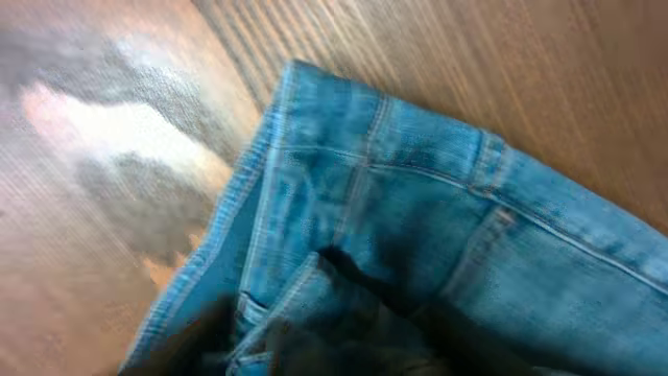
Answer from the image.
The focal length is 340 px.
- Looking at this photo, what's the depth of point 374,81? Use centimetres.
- 14.5 cm
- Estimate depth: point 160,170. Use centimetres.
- 16.4 cm
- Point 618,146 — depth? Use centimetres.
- 14.6 cm
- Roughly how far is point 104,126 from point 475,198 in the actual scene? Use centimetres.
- 17.1 cm
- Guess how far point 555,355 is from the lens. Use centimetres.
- 15.1 cm
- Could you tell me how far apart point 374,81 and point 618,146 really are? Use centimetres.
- 11.0 cm
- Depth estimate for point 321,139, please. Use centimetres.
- 13.4 cm
